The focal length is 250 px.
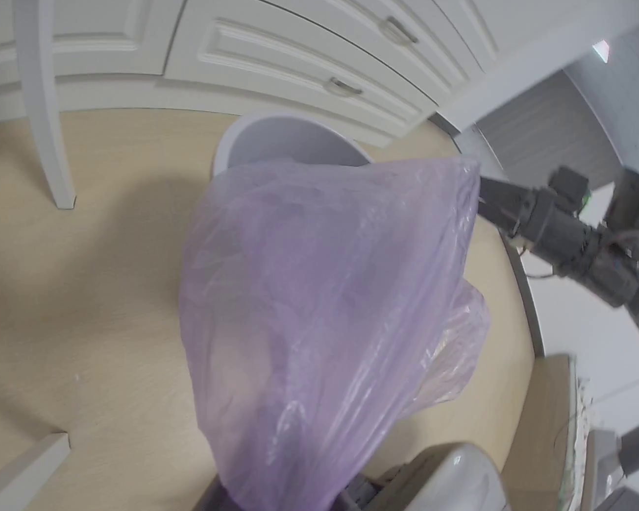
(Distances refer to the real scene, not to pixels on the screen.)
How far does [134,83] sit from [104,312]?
15.87 inches

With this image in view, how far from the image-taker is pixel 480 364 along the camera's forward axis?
0.894 meters

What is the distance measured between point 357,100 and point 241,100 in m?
0.308

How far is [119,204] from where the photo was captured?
31.7 cm

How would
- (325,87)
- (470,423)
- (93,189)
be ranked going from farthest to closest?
(470,423) > (325,87) > (93,189)

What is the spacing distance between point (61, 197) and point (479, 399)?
1.297 metres

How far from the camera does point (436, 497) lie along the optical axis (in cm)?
18.9

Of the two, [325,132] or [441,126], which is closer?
[325,132]

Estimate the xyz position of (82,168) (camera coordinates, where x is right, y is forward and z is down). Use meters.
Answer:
(-0.367, 0.295, -0.158)

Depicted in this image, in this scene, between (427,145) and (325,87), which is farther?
(427,145)

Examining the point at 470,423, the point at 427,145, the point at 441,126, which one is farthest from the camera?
the point at 441,126

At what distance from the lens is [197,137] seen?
0.458m

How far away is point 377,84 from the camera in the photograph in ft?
1.966

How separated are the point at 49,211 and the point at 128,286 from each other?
0.575 ft

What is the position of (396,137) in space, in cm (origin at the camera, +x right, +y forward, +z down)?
(28.5, 90.1, -43.1)

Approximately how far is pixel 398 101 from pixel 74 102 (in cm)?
78.0

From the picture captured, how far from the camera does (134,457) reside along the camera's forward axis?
19.5 centimetres

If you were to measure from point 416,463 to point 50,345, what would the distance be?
493 millimetres

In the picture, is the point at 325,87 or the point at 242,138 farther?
the point at 325,87

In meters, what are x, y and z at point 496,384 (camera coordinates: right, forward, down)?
(0.837, 0.968, 0.547)

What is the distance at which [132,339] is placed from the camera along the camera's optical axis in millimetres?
260

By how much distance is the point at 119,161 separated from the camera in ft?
1.113

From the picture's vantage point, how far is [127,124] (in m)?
0.371
